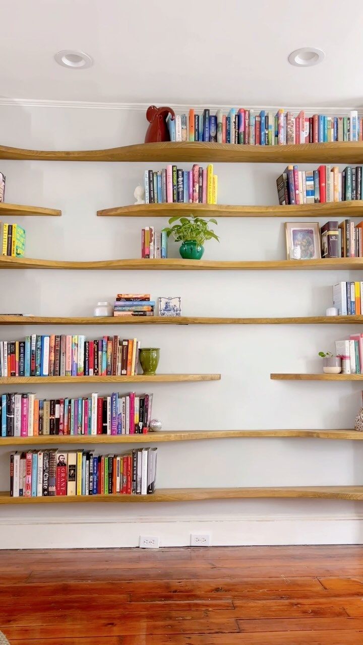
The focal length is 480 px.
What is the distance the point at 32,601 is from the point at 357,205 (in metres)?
2.71

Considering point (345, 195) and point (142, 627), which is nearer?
point (142, 627)

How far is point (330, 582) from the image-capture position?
2.43m

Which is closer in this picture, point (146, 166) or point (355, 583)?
point (355, 583)

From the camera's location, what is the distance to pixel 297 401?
10.0 feet

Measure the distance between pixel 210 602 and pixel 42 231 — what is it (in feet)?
7.46

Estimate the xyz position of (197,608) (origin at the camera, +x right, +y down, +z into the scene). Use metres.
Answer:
(0.07, 1.29, 2.19)

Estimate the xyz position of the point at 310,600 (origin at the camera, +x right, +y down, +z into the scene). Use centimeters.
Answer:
(60, 130, 226)

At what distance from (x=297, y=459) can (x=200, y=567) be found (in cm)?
88

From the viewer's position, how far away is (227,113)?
3.06 meters

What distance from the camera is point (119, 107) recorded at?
309 centimetres

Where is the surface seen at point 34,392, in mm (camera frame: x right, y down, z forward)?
(-907, 434, 2988)

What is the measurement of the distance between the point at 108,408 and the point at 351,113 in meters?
2.32

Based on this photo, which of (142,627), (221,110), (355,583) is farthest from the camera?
(221,110)

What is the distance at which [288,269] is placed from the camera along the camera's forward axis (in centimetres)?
303

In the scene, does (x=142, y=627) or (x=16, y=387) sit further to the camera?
(x=16, y=387)

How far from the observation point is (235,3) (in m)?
2.19

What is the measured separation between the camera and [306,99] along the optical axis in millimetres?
3029

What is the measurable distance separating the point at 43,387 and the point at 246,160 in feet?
6.29

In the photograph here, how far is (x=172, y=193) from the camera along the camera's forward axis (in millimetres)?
2922

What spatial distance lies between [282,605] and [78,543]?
1268 mm

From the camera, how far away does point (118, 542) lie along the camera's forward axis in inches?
114

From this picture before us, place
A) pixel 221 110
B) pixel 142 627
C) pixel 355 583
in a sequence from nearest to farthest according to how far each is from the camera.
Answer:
pixel 142 627 → pixel 355 583 → pixel 221 110
